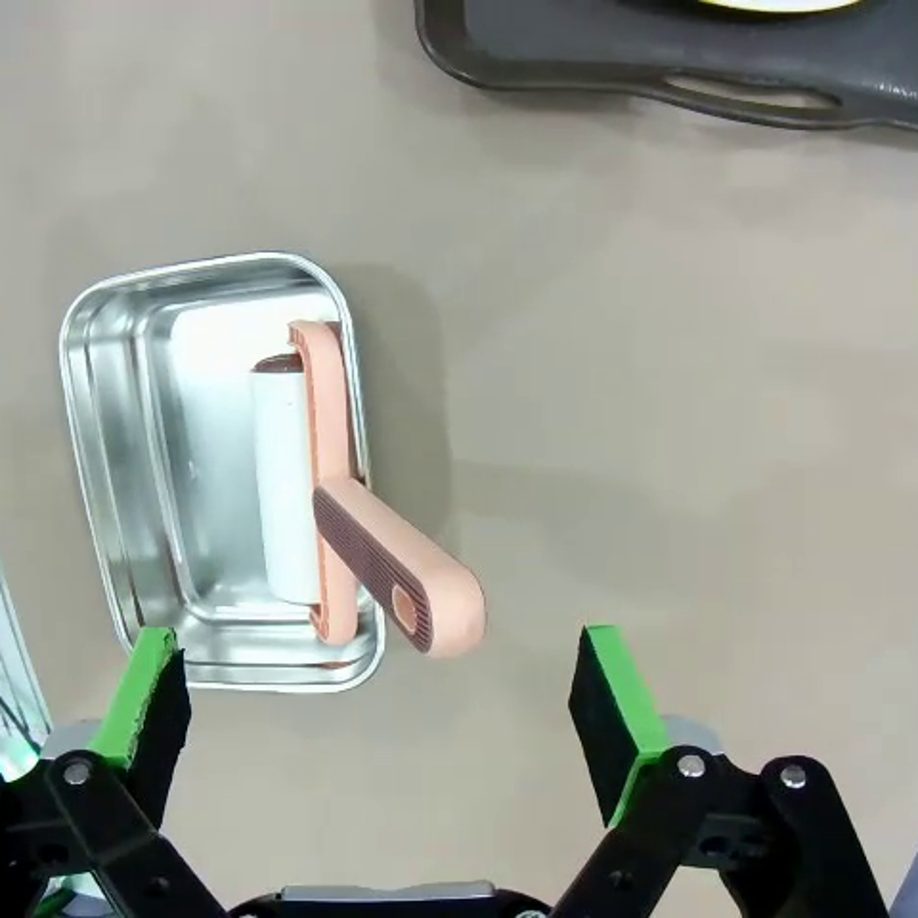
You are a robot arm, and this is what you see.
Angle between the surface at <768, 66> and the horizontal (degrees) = 1°
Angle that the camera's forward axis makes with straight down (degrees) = 14°
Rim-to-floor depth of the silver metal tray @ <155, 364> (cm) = 6 cm
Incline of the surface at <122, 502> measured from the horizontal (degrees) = 88°
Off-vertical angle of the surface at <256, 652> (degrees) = 4°
